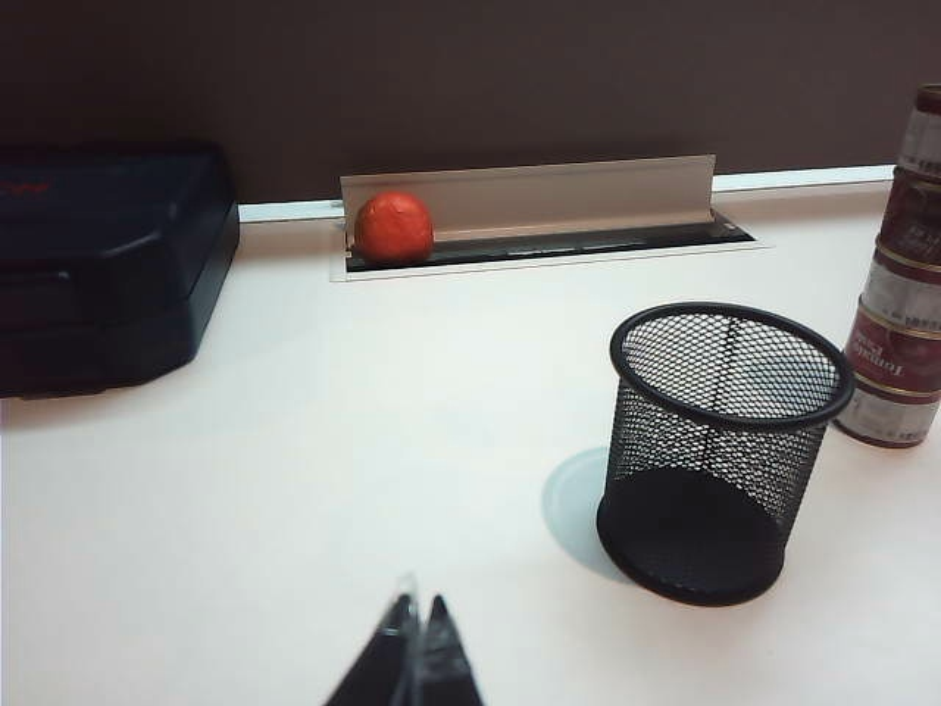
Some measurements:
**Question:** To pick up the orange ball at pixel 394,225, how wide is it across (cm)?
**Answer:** 7.1 cm

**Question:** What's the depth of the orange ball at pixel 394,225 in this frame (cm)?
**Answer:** 57.0 cm

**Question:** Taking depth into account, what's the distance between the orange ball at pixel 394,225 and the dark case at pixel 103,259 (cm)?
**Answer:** 24.2 cm

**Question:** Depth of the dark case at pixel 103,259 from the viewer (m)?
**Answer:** 0.381 m

